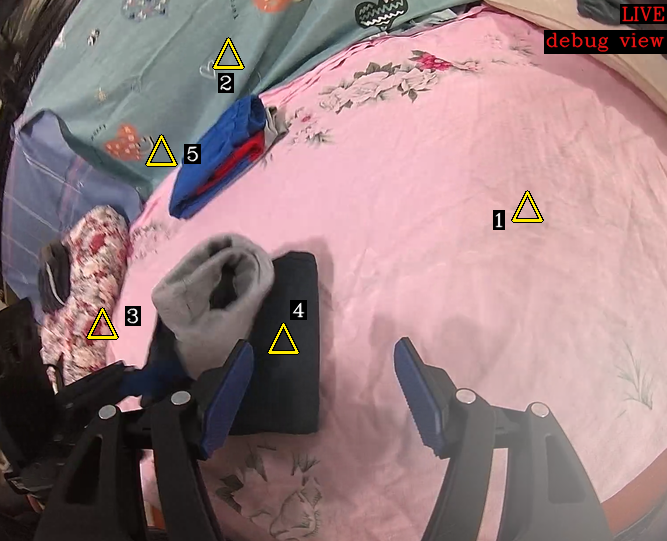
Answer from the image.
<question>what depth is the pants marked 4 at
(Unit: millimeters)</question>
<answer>186 mm</answer>
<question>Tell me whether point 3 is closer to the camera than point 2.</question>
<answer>Nope</answer>
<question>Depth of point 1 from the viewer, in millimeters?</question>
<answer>162 mm</answer>
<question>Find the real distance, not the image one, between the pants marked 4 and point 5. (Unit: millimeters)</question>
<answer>726 mm</answer>
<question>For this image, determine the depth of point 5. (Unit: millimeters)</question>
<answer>604 mm</answer>
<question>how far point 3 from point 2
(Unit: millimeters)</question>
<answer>721 mm</answer>
